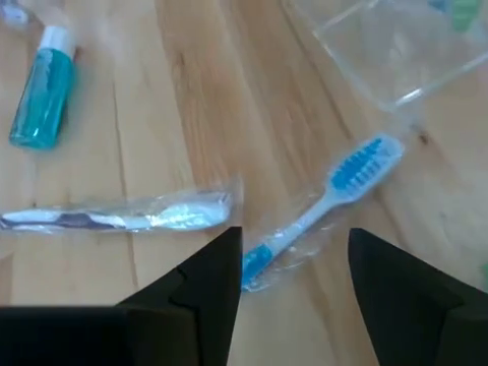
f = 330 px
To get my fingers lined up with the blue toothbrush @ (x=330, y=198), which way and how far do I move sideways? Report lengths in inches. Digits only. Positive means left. -0.6
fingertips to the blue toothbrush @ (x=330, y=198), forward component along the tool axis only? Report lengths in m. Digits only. 0.026
